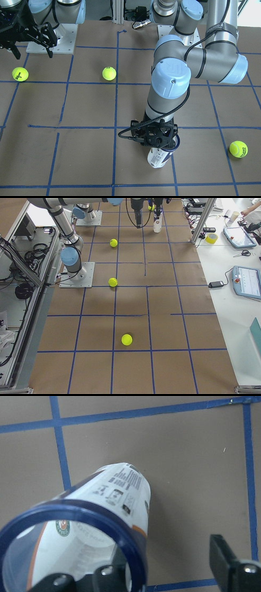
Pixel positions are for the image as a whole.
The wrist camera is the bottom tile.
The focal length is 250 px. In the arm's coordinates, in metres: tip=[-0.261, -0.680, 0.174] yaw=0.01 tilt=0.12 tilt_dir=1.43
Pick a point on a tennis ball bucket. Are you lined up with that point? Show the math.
Tennis ball bucket: at (116, 489)
Spot straight below the gripper: (163, 506)
Offset right in the picture ≈ -0.036 m
Offset up in the picture ≈ 0.037 m
Picture right, in the arm's axes = (cos(yaw), sin(yaw)) = (cos(0.01), sin(0.01)) = (1.000, 0.010)
Picture up, in the arm's axes = (-sin(yaw), cos(yaw)) = (-0.010, 1.000)
Move = offset right × picture right + offset up × picture up = -0.036 × (1.000, 0.010) + 0.037 × (-0.010, 1.000) = (-0.036, 0.037) m
Target = tip + move = (-0.261, -0.680) + (-0.036, 0.037) = (-0.297, -0.643) m
Distance to move = √((-0.036)² + 0.037²) = 0.052 m
Lined up (within 0.02 m)? 0.052 ≥ 0.02, so no
